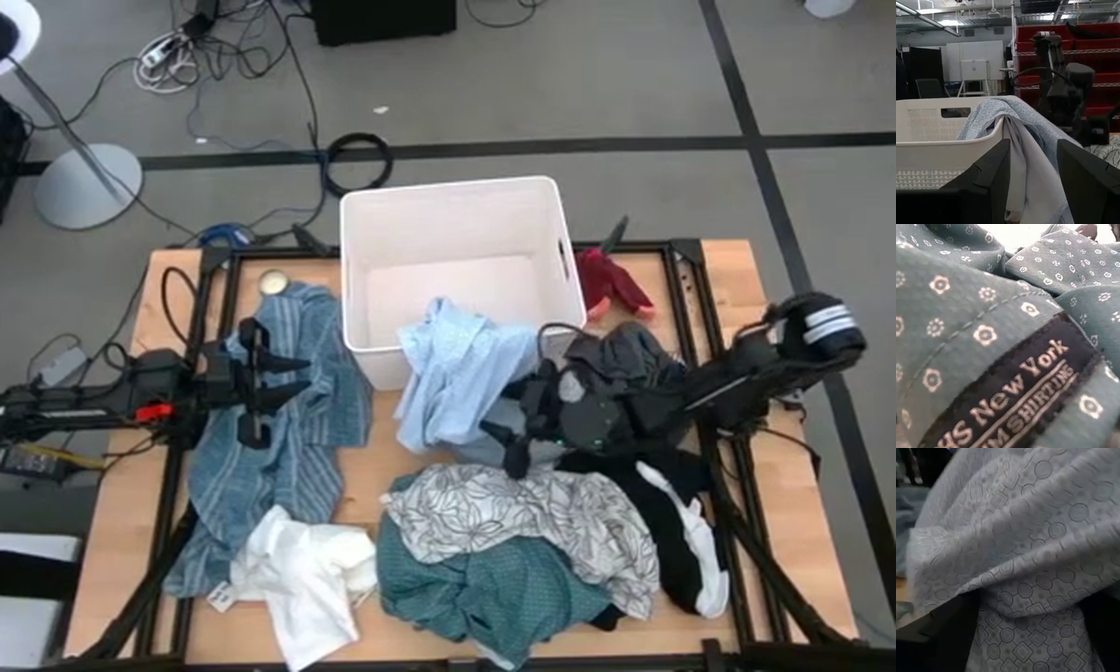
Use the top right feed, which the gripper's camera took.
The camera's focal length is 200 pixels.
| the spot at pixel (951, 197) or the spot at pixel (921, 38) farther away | spot at pixel (921, 38) |
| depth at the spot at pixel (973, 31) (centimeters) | 489 |
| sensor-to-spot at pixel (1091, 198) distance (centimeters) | 7 |
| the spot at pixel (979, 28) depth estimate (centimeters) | 485 |
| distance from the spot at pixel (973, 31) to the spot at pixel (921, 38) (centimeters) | 135 |
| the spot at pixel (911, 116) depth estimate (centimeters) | 54 |
